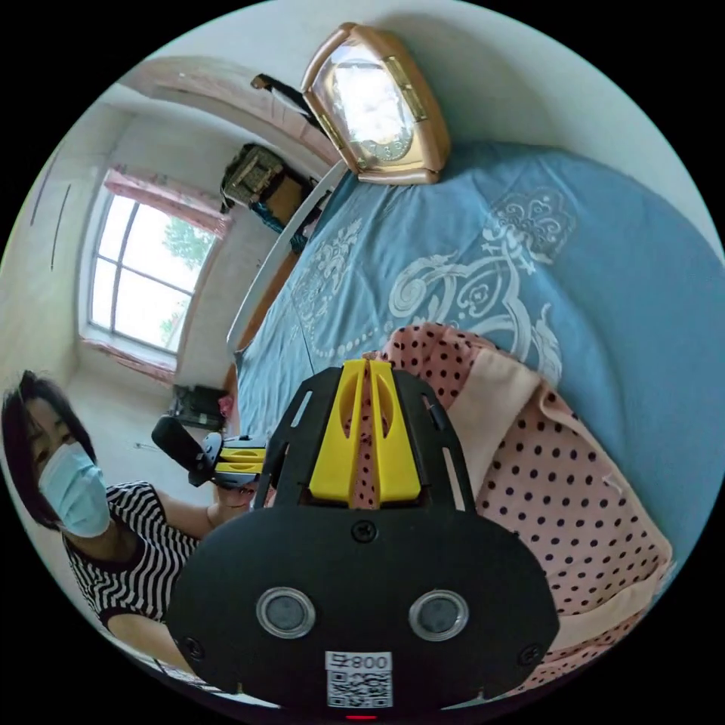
From the lens, the spot at pixel (316, 461) is about 6.7 centimeters away.
As the crow flies, the spot at pixel (480, 362) to the spot at pixel (273, 234) is 272.8 centimeters.
In this image, the depth of the spot at pixel (273, 234) is roughly 205.8 centimeters.
The camera is separated from the spot at pixel (263, 276) by 61.6 centimeters.
The spot at pixel (420, 226) lies at roughly 27.1 centimeters from the camera.
The depth of the spot at pixel (389, 252) is 30.6 centimeters.
